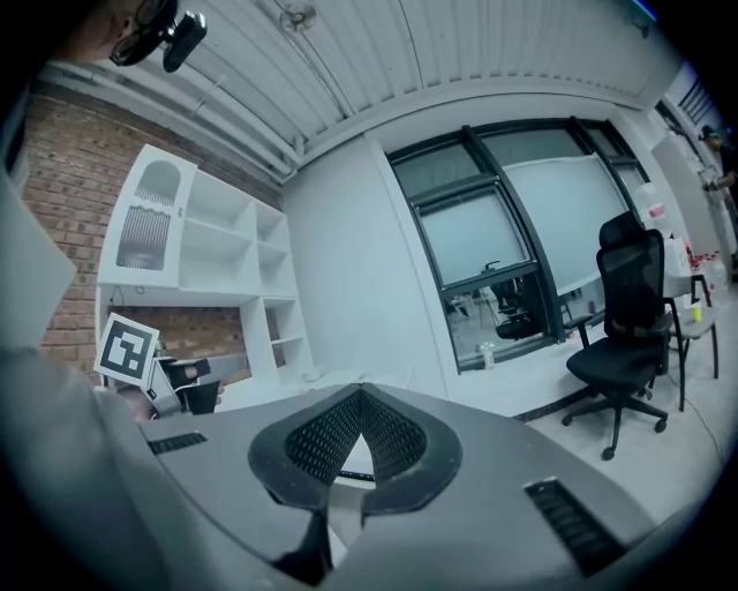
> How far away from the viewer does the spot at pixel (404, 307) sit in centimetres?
113.7 centimeters
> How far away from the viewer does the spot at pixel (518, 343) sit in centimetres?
118.9 centimeters
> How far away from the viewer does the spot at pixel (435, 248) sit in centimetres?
136.6 centimeters
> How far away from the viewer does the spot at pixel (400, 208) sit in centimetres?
116.2 centimeters
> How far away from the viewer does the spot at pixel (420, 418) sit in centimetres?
6.4 centimeters
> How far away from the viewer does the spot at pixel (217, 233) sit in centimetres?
67.1 centimeters
